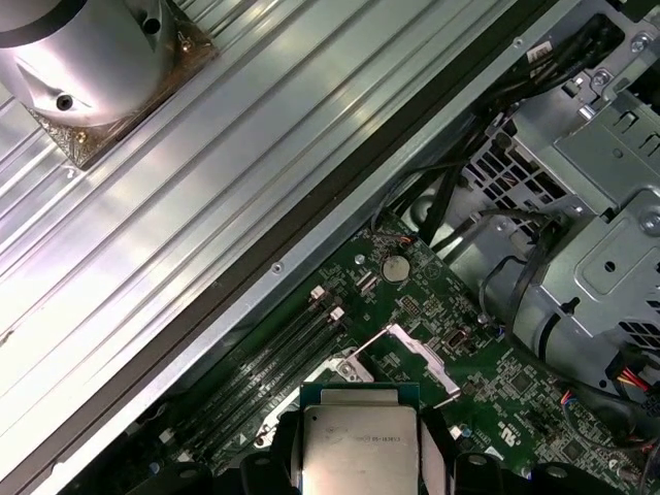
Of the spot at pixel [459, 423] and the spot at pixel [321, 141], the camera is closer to the spot at pixel [459, 423].
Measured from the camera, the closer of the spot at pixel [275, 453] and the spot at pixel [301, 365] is the spot at pixel [275, 453].
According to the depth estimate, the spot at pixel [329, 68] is 14 inches from the camera.
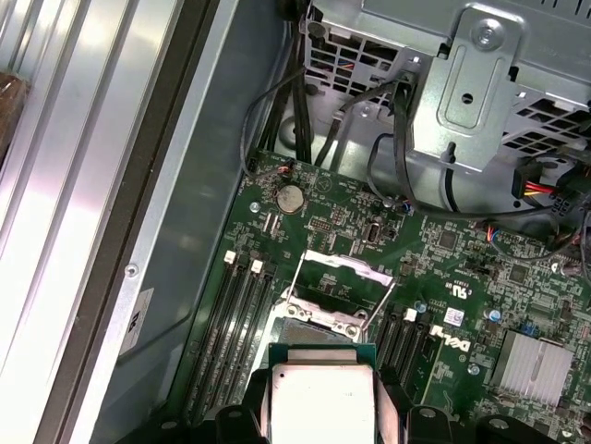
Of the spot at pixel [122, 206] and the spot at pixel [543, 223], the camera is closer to the spot at pixel [122, 206].
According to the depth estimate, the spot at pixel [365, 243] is 11 inches from the camera.
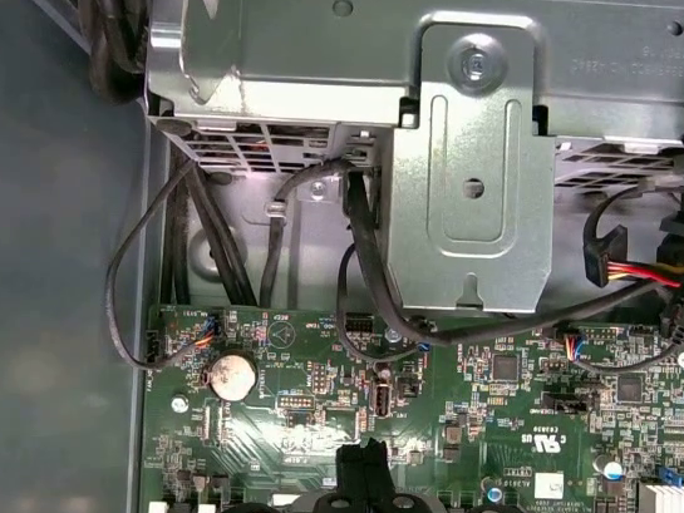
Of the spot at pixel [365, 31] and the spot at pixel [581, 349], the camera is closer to the spot at pixel [365, 31].
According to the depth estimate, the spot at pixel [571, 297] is 10 inches from the camera.
